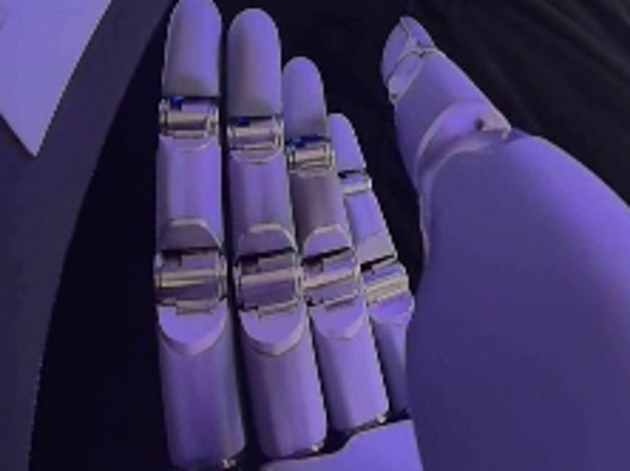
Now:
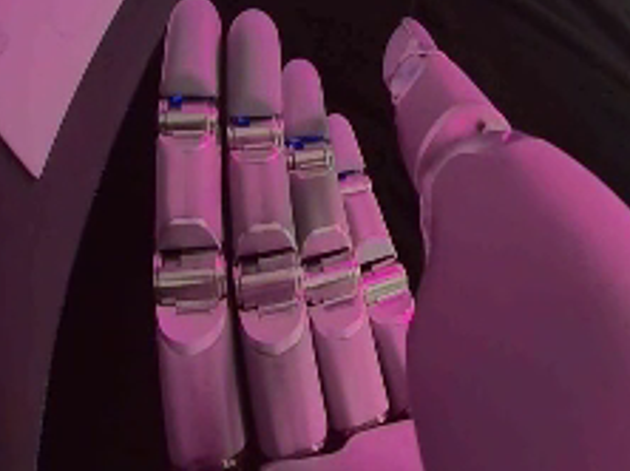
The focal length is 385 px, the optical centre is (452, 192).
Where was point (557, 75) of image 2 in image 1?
[557, 70]
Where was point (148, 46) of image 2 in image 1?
[149, 26]
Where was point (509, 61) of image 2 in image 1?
[509, 55]
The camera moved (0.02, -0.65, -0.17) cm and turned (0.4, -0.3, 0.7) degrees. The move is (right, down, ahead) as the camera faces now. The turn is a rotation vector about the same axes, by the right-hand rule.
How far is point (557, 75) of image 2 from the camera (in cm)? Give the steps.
Same point in image 1: (557, 70)
Lens distortion: too large to triangulate
Depth ≈ 106.6 cm
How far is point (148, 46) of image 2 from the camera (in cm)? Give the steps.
Same point in image 1: (149, 26)
Lens distortion: too large to triangulate
Depth ≈ 28.9 cm
